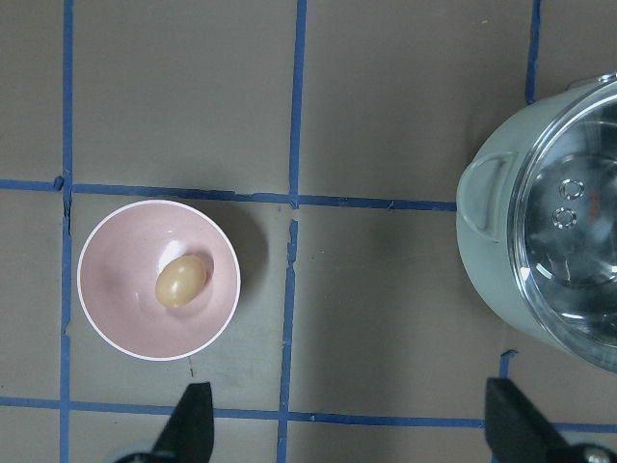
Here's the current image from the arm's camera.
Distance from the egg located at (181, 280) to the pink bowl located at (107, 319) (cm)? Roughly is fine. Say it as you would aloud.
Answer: eight centimetres
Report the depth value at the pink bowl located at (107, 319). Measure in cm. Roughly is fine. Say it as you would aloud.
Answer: forty-three centimetres
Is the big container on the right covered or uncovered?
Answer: It is covered with a see-through lid.
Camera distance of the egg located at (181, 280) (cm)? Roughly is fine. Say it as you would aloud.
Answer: forty-four centimetres
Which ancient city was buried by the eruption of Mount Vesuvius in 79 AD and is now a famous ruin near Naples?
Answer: The city was Pompeii.
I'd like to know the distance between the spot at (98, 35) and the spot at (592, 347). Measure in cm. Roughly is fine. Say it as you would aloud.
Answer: fifty-four centimetres
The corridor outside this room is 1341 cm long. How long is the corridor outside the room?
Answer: The corridor is 1341 cm long.
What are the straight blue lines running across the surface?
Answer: Strips of blue tape
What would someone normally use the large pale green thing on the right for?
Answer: Cooking food
